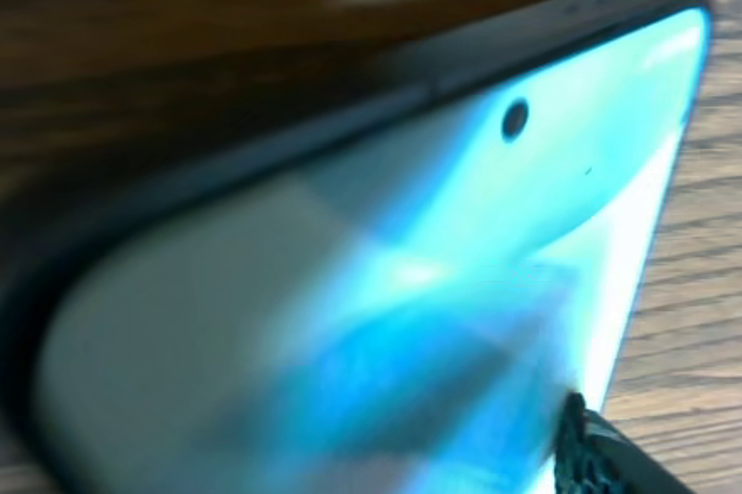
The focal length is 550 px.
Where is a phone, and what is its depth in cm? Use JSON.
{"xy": [303, 318], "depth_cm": 6.9}
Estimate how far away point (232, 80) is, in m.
0.061
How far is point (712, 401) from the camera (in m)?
0.134
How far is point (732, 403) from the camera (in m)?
0.137
